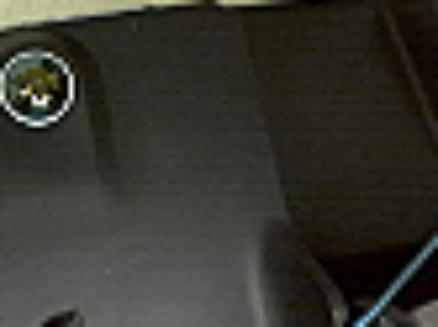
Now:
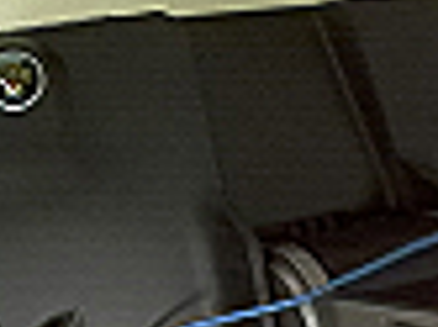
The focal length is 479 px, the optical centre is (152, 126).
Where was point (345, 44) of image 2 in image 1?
[423, 40]
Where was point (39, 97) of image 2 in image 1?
[69, 108]
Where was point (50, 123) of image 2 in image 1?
[79, 138]
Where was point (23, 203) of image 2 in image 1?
[48, 238]
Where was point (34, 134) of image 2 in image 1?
[60, 151]
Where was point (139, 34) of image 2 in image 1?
[187, 27]
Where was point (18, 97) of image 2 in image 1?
[44, 108]
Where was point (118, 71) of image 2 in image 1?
[162, 72]
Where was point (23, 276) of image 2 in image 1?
out of view
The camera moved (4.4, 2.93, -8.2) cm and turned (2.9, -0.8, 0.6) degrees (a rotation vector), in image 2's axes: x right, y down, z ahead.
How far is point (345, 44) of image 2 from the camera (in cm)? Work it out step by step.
In image 1: (423, 40)
Lens distortion: small
Without the rotation = (423, 40) rotated by (-2.9, 0.8, -0.6) degrees = (429, 61)
Parallax in x = 429 − 345 = 84 px
Pixels from centre = 429 − 152 = 277 px
Depth = (focal length × move right − pixels from centre × move ahead) ÷ parallax = (479 × 4.4 − 277 × (-8.2)) ÷ 84 = (2107.6 − (-2271.4)) ÷ 84 = 4379 ÷ 84 = 52.1 cm
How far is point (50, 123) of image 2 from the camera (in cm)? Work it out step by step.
In image 1: (79, 138)
Lens distortion: small
Without the rotation = (79, 138) rotated by (-2.9, 0.8, -0.6) degrees = (86, 163)
Parallax in y = 163 − 123 = 40 px
Pixels from centre = 163 − 126 = 37 px
Depth = (focal length × move down − pixels from centre × move ahead) ÷ parallax = (479 × 2.93 − 37 × (-8.2)) ÷ 40 = (1403.47 − (-303.4)) ÷ 40 = 1706.87 ÷ 40 = 42.7 cm
